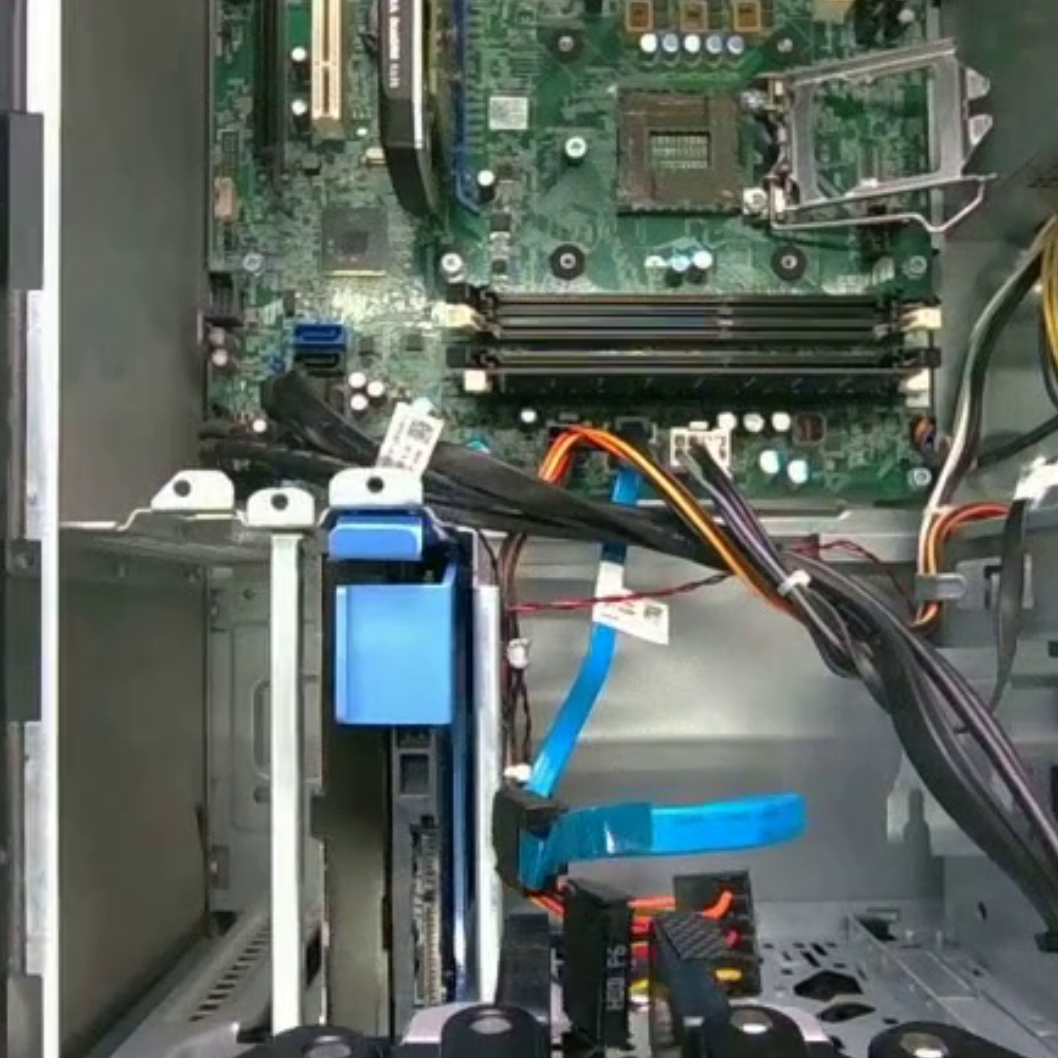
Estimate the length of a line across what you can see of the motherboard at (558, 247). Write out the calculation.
True size ≈ 24.2 cm
Edge pixels: (210, 247), (932, 247)
Size in pixels = 932 - 210 = 722 px
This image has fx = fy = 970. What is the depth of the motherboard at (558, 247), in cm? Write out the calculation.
Depth = focal length · true size / size in pixels = 970 · 24.2 / 722 = 32.5 cm
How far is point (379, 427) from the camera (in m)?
0.320
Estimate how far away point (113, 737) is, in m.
0.248
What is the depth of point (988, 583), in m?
0.285
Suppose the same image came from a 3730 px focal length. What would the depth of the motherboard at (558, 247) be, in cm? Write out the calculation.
Depth = focal length · true size / size in pixels = 3730 · 24.2 / 722 = 125.0 cm
